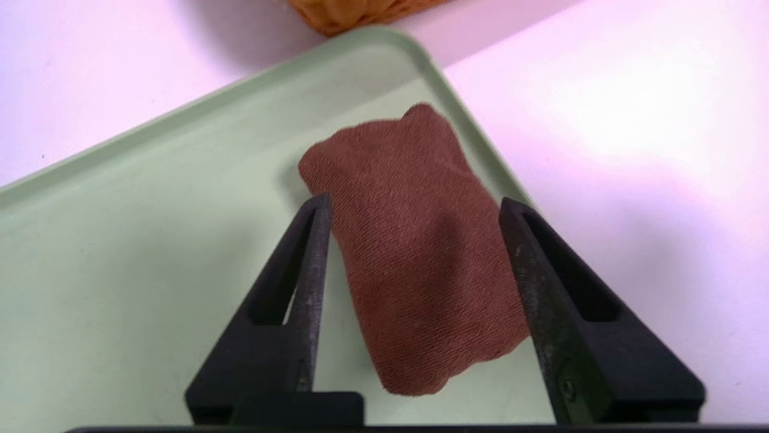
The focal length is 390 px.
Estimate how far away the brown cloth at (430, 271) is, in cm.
16.4
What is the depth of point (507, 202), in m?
0.13
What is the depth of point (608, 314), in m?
0.09
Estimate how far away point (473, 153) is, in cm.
23.7
